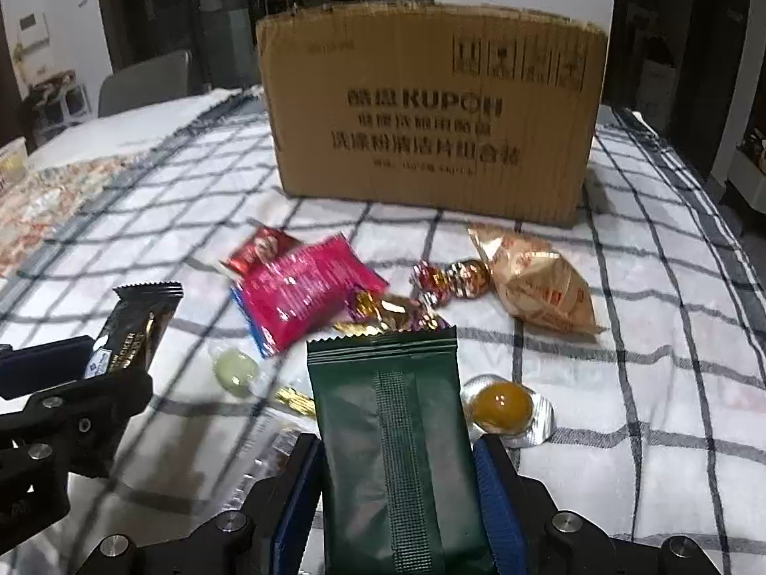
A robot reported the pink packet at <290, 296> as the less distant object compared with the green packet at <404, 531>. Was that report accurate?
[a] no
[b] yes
a
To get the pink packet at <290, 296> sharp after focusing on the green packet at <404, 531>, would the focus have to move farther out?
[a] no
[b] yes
b
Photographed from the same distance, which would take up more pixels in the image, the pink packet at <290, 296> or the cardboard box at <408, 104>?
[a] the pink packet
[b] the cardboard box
b
